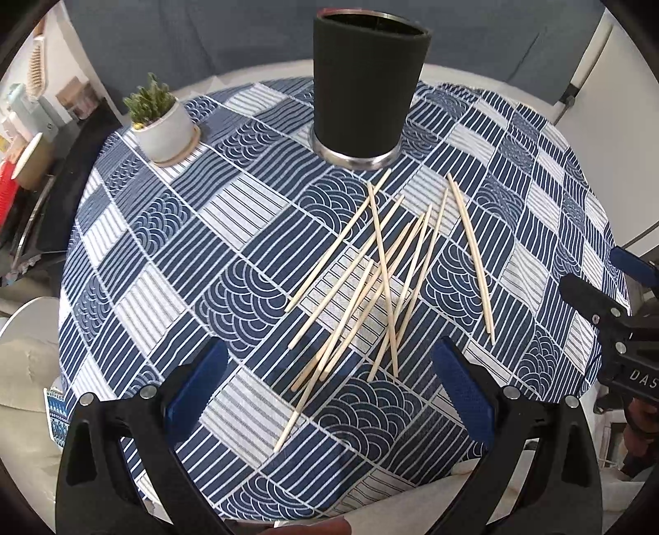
Prompt: Pick the farther one: the point at (140, 153) or the spot @ (173, 247).
Response: The point at (140, 153)

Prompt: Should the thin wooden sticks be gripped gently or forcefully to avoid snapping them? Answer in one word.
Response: Gently

Prompt: What's the depth to the white pot @ (165, 123), in cm?
Response: Approx. 21.6 cm

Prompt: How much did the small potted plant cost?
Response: The photo doesn't show the plant's price, so I can't tell.

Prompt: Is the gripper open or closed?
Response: The gripper is open.

